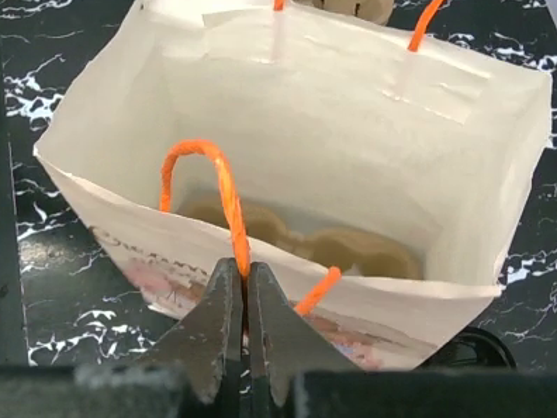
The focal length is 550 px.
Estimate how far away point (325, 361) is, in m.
0.08
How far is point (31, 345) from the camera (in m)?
0.52
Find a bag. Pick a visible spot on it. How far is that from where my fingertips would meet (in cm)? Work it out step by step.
Where the fingertips would meet: at (245, 273), depth: about 14.9 cm
Bag: at (350, 131), depth: about 32.9 cm
Forward = object depth - fingertip depth = 32.9 - 14.9 = 18.0 cm
Right of the fingertips: about 6.1 cm
Down from the fingertips: about -6.1 cm
Straight-line distance = sqrt(forward^2 + right^2 + down^2) = sqrt(18.0^2 + 6.1^2 + (-6.1)^2) = 20.0 cm
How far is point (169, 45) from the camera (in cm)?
31.0
